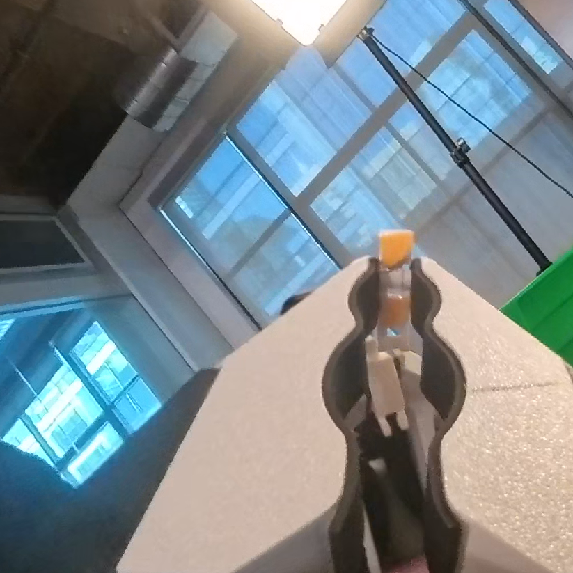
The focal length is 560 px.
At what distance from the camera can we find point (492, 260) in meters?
2.972

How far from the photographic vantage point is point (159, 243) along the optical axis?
13.065 ft

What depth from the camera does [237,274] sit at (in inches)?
150.60

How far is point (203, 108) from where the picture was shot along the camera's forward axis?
3651 millimetres

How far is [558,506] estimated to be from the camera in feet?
0.213

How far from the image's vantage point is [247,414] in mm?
89

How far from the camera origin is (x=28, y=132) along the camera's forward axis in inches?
136.48

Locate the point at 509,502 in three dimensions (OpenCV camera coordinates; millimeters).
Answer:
(29, 28, 67)

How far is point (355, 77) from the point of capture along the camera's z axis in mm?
3286

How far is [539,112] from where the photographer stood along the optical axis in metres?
2.794
